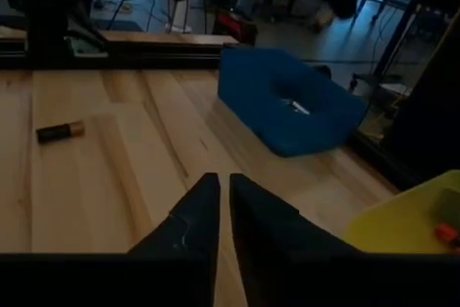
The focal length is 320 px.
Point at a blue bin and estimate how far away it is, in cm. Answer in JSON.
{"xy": [290, 79], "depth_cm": 49.5}
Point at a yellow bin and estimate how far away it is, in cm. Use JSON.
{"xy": [456, 199], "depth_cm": 30.4}
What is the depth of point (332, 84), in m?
0.428
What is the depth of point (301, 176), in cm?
35.6
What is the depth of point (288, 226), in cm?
6.8
